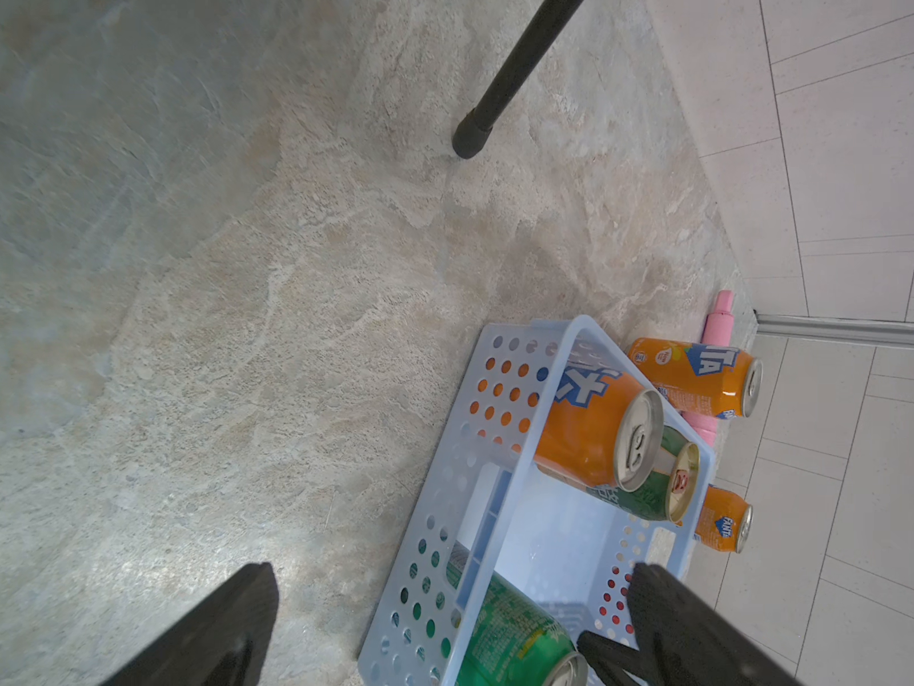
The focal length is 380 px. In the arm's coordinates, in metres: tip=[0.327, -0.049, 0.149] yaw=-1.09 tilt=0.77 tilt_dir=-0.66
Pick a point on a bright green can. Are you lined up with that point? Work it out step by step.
Bright green can: pixel (521, 651)
Going straight down, the gripper lands at: (278, 430)
Gap right in the picture ≈ 0.078 m
Gap up in the picture ≈ -0.101 m
Picture right, in the arm's axes = (cos(yaw), sin(yaw)) = (cos(-1.09), sin(-1.09)) = (0.462, -0.887)
Picture up, in the arm's axes = (-sin(yaw), cos(yaw)) = (0.887, 0.462)
Move = gap right * picture right + gap up * picture up = 0.078 * (0.462, -0.887) + (-0.101) * (0.887, 0.462) = (-0.054, -0.116) m
Goal = tip + move = (0.327, -0.049) + (-0.054, -0.116) = (0.273, -0.165) m
Distance to move = sqrt((-0.054)^2 + (-0.116)^2) = 0.128 m
Lined up (within 0.02 m)? 0.128 >= 0.02, so no
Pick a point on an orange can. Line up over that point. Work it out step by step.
Orange can: pixel (708, 377)
Going straight down, the gripper lands at: (278, 430)
Gap right in the picture ≈ 0.348 m
Gap up in the picture ≈ -0.011 m, after correcting for the viewing angle (in raw pixels, the point is above the landing spot)
Picture right, in the arm's axes = (cos(yaw), sin(yaw)) = (cos(-1.09), sin(-1.09)) = (0.462, -0.887)
Picture up, in the arm's axes = (-sin(yaw), cos(yaw)) = (0.887, 0.462)
Move = gap right * picture right + gap up * picture up = 0.348 * (0.462, -0.887) + (-0.011) * (0.887, 0.462) = (0.151, -0.314) m
Goal = tip + move = (0.327, -0.049) + (0.151, -0.314) = (0.478, -0.363) m
Distance to move = sqrt(0.151^2 + (-0.314)^2) = 0.348 m
Lined up before moving (within 0.02 m)? 0.348 >= 0.02, so no
